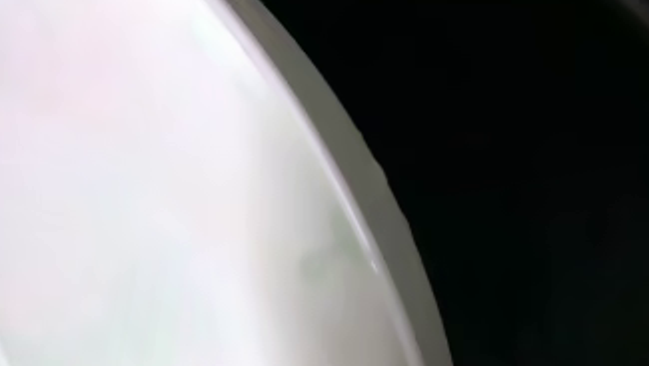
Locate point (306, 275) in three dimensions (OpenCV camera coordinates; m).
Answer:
(-0.002, 0.014, 0.100)

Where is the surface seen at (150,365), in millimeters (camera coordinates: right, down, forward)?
(-31, 34, 124)

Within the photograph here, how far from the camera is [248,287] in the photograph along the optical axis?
10.7cm

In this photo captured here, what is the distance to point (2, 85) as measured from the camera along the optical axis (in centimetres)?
12.9

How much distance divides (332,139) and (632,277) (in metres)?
0.15

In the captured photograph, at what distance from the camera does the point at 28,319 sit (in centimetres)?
14.1

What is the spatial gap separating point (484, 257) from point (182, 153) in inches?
5.32

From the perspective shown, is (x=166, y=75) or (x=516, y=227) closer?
(x=166, y=75)

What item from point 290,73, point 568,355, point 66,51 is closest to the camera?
point 290,73

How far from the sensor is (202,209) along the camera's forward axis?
10.9cm

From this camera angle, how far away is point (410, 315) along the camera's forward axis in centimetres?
9.0

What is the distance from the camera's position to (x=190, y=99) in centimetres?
10.4

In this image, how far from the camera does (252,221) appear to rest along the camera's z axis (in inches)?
4.07

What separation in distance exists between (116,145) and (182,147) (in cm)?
1.5

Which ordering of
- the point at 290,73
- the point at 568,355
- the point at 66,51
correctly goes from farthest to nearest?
the point at 568,355 > the point at 66,51 > the point at 290,73

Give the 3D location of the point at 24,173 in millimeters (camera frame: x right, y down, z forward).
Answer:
(-54, -1, 132)

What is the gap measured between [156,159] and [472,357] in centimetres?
14.0

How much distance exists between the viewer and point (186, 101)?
10.5 cm

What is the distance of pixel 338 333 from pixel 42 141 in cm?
6.6

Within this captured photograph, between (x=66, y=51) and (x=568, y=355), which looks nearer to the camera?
(x=66, y=51)

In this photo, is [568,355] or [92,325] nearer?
[92,325]

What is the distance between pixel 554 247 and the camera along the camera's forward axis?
0.21 meters

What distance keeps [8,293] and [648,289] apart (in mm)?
180
